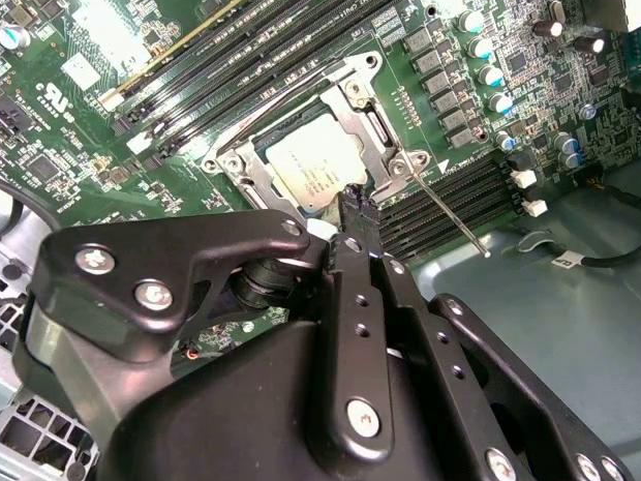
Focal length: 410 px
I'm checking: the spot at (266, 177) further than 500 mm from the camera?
No
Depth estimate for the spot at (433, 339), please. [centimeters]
Its depth is about 9.2 cm.
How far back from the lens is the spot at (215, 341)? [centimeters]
Somewhere near 28.0 cm.
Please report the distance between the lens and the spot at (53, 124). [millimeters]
Looks like 198 mm.
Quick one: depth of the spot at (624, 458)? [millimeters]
Looks like 135 mm.
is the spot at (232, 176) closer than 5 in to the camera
No
